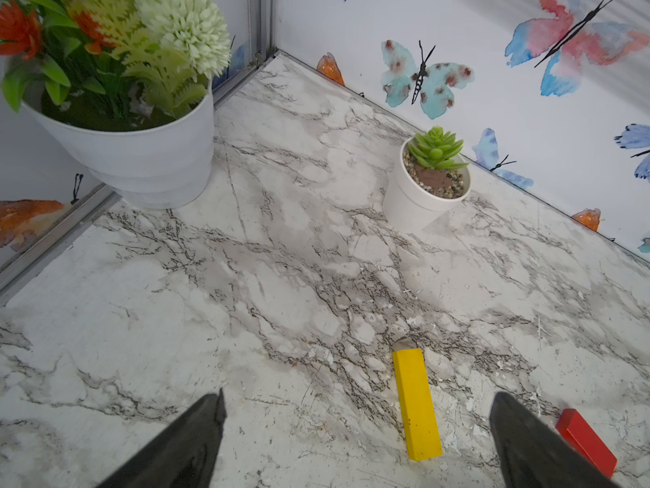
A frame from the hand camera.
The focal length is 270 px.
The camera's distance to the surface at (573, 142) is greater than its distance to the surface at (458, 431) by 14 cm.
From where the picture was taken, the surface at (414, 215) is about 32 cm away.
Checking the surface at (292, 360) against the surface at (327, 137), the farther from the camera turns out to be the surface at (327, 137).
The distance between the lens and the surface at (188, 112) is 25 cm.
